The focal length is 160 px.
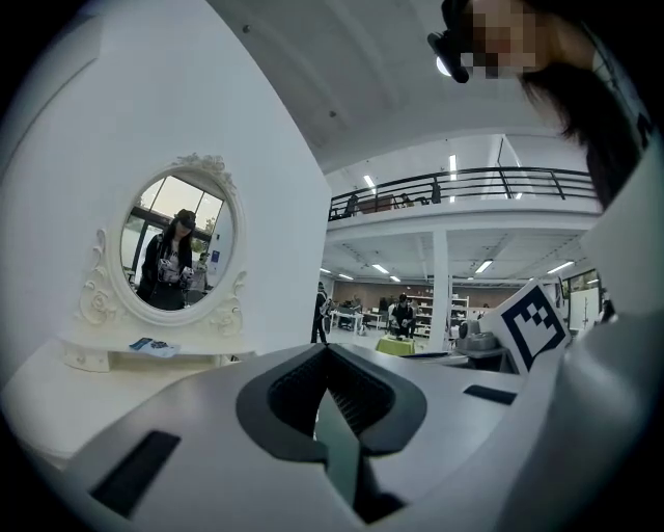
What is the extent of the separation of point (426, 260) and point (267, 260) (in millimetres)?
4674

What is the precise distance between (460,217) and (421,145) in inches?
128.36

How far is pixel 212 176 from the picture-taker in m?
0.51

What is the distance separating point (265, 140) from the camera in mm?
710

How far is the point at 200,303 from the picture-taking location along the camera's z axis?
0.51 m

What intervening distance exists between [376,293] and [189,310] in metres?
5.91

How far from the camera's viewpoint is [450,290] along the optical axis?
2.05 meters

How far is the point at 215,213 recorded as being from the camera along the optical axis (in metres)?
0.57

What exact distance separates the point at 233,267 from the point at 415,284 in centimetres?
615.7

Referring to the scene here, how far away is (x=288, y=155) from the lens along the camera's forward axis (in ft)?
2.89

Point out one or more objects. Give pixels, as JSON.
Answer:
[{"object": "mirror", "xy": [171, 249]}]

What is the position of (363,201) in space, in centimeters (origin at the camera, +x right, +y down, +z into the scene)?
(82.9, -158.8, 361.3)

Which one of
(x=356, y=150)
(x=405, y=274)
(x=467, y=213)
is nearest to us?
(x=467, y=213)

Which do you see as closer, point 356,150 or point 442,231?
point 442,231

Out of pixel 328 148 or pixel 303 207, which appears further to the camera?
pixel 328 148

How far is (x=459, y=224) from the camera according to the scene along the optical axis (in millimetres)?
2147

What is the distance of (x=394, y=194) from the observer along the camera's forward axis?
3.30 m

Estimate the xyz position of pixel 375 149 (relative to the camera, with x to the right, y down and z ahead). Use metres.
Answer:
(1.297, -3.347, 3.769)
